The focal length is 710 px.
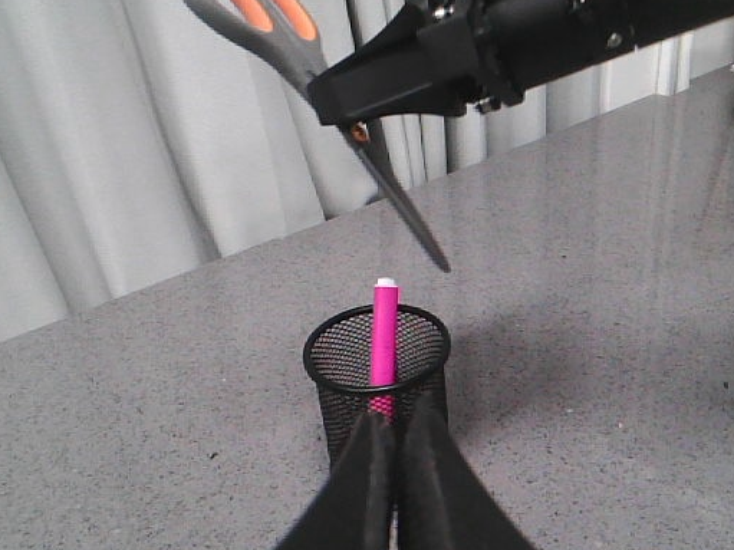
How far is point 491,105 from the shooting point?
0.968ft

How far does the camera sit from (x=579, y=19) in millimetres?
267

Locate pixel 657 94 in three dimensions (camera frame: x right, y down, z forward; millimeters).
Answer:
(450, -281, 1080)

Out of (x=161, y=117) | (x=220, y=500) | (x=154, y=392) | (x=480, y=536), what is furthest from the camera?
(x=161, y=117)

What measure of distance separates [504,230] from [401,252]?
11.5cm

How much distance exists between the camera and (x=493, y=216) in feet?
2.535

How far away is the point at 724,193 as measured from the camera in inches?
29.80

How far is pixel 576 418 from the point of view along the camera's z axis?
0.486 meters

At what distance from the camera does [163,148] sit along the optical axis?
0.685m

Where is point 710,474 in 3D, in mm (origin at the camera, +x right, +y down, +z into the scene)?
(211, 123, 433)

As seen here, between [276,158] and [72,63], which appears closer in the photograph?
[72,63]

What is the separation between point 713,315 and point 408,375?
298 mm

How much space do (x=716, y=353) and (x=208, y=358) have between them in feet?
1.311

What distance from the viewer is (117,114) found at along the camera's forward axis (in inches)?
24.87

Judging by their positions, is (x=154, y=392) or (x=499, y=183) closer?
(x=154, y=392)

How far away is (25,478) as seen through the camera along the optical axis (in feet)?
1.621

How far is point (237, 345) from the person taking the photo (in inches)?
23.84

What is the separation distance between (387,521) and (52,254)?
0.654 meters

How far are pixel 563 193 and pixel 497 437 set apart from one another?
40.8 centimetres

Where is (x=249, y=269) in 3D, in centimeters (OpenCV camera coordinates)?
(-11.8, -0.6, 71.9)

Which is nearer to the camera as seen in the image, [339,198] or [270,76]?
[270,76]

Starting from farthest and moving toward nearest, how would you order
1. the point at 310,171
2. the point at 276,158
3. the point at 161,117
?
the point at 310,171 → the point at 276,158 → the point at 161,117

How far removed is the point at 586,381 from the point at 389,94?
309 mm
